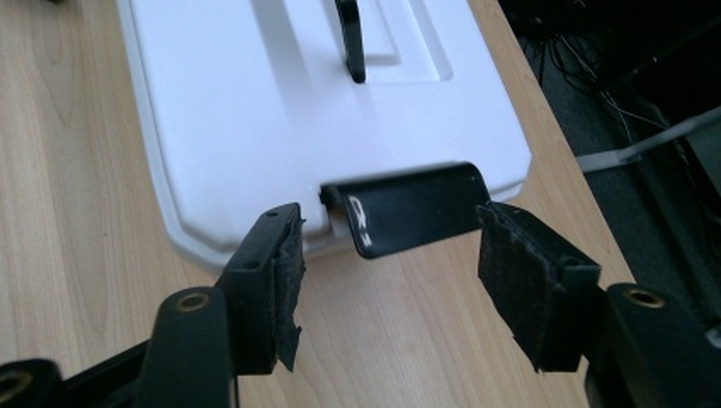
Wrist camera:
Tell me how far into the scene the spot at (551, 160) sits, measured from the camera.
~413 mm
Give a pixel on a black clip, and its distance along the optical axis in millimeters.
(414, 209), 141 mm
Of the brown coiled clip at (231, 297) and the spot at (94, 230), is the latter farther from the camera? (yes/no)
can't see any brown coiled clip
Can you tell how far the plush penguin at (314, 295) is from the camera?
no plush penguin in this image
